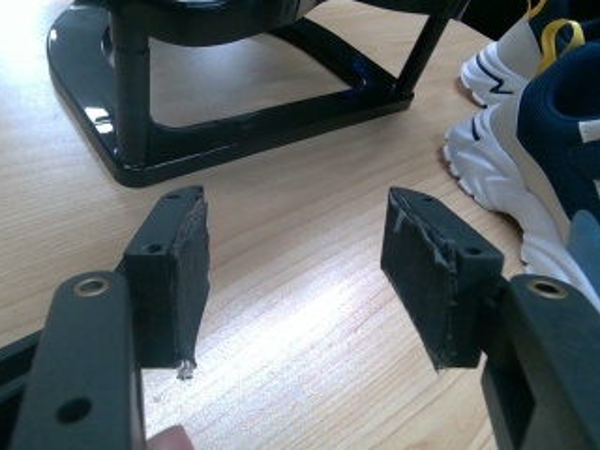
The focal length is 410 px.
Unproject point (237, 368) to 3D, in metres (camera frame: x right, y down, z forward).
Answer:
(-0.027, 0.061, 0.171)

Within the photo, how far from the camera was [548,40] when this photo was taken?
25.9 centimetres

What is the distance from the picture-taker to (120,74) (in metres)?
0.178

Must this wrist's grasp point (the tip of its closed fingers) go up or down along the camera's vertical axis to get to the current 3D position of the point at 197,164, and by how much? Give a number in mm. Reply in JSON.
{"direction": "up", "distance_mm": 38}

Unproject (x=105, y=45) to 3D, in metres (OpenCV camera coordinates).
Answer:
(-0.146, -0.135, 0.294)

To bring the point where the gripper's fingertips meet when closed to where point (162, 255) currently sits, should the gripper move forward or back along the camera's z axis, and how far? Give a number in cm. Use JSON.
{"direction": "back", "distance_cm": 3.8}

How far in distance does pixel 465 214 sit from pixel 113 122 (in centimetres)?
23.6

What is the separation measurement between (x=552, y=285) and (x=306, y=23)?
15.63 inches

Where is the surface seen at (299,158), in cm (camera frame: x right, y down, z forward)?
(-0.1, -4.5, 27.8)

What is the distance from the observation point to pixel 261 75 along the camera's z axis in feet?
1.111

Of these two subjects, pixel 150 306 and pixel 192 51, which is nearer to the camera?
pixel 150 306

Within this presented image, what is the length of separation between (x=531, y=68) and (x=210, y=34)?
1.083 feet

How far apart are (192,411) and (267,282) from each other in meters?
0.071

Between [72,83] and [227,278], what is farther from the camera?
[72,83]

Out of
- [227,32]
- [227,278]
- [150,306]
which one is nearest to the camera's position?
[150,306]

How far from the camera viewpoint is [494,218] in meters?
0.293

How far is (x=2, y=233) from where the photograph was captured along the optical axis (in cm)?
17.9

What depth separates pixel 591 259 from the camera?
23.6cm

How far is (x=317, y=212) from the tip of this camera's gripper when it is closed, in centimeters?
13.6

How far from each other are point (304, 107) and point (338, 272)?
0.139 meters

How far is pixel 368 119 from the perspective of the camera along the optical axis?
335mm

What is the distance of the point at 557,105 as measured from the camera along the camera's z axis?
0.846 feet

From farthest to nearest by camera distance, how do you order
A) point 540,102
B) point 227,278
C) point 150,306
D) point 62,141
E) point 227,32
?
point 540,102 → point 62,141 → point 227,278 → point 227,32 → point 150,306

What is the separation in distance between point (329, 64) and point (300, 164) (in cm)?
15.1

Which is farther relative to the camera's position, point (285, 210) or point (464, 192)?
point (464, 192)

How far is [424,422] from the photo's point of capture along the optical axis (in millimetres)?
179

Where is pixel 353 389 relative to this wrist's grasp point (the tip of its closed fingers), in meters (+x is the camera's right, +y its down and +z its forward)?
(0.022, 0.070, 0.067)
